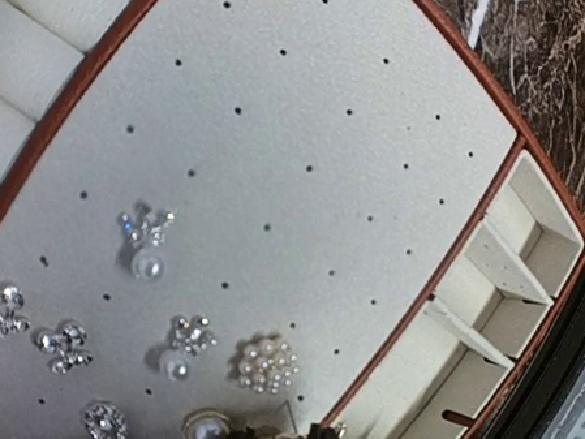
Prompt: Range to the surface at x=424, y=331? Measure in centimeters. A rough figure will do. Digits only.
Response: 14

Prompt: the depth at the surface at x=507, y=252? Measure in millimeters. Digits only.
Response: 123

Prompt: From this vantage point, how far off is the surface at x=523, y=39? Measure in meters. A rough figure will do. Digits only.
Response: 0.13

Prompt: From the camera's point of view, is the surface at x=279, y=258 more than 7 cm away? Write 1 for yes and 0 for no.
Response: 1

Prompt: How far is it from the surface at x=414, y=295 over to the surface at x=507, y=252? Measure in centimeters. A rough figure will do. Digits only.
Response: 4

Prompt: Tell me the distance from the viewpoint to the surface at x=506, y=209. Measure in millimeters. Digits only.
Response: 139

